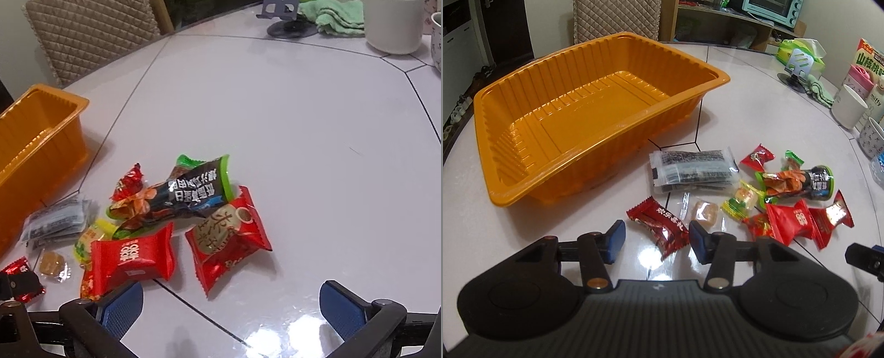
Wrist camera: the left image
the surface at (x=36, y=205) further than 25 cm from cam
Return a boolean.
true
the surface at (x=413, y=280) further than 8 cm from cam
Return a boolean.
true
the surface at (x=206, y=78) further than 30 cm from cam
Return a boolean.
true
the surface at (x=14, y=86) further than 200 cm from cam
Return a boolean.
false
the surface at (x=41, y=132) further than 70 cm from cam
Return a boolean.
false
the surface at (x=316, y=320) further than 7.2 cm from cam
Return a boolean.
true
